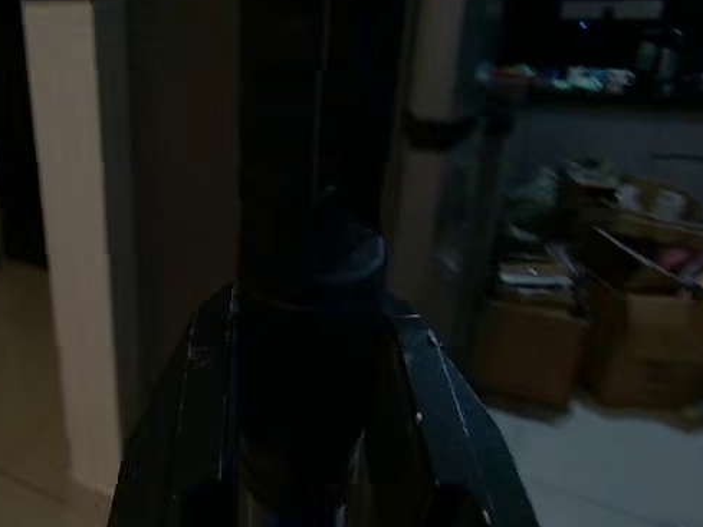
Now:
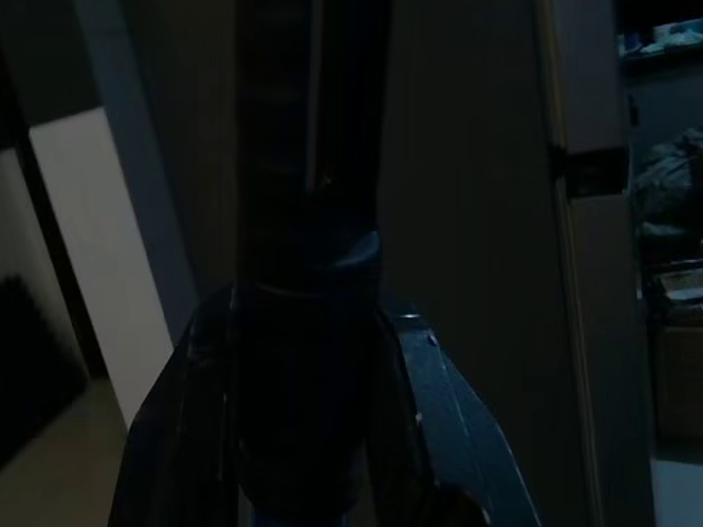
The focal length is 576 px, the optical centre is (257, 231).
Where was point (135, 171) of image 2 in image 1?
[103, 58]
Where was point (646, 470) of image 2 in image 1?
hidden
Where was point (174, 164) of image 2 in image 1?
[135, 62]
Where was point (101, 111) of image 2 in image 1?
[89, 2]
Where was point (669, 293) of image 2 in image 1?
[502, 275]
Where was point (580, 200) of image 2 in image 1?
[415, 153]
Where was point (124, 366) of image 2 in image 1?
[58, 216]
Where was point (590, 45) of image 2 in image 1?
[444, 46]
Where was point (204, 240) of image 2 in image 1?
[146, 129]
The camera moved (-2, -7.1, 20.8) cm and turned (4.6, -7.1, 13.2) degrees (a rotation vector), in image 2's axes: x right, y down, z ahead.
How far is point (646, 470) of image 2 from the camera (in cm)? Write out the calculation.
In image 1: hidden, so can't triangulate
Estimated depth ≈ 57.1 cm
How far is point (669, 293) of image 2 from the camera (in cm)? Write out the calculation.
In image 1: (502, 275)
Lens distortion: small
Corrected for the turn = (502, 275) rotated by (-4.6, 7.1, -13.2) degrees = (602, 256)
Disparity in x = 602 − 669 = -67 px
Pixels from centre = 602 − 257 = 345 px
Depth = (focal length × move right − pixels from centre × move ahead) / disparity = (576 × (-2) − 345 × 20.8) / (-67) = (-1152 − 7176) / (-67) = -8328 / (-67) = 124.3 cm
